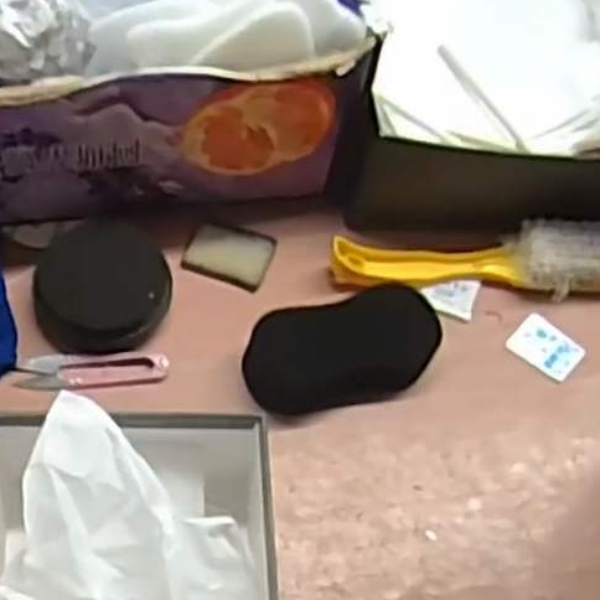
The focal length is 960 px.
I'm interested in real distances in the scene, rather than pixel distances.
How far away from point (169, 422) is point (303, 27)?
255 millimetres

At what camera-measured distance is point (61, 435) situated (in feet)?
1.638

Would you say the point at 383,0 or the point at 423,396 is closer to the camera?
the point at 423,396

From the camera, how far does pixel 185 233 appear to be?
711mm

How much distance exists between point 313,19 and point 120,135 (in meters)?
0.138

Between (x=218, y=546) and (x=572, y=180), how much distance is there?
391 millimetres

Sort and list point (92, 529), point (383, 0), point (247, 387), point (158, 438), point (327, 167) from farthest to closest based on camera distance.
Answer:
point (383, 0) → point (327, 167) → point (247, 387) → point (158, 438) → point (92, 529)

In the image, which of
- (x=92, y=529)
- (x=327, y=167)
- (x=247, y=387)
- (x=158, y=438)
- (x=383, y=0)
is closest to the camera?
(x=92, y=529)

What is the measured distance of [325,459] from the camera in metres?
0.633

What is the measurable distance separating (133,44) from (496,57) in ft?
1.137

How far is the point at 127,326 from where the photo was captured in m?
0.637

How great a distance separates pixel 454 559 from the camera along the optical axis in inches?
23.82

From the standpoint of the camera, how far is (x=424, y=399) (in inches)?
26.06

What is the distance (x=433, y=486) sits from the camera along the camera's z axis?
24.93 inches

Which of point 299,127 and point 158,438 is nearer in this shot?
point 158,438

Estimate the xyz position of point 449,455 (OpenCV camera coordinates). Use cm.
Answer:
(9.7, 10.3, 64.4)

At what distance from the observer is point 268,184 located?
2.342 feet

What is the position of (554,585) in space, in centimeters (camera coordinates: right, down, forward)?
(15.9, 17.9, 61.2)

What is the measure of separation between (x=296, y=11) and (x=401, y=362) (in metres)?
0.230

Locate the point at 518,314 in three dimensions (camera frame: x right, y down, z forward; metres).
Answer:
(0.152, 0.012, 0.711)

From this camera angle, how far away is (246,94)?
633 mm

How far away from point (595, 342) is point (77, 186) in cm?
37.7
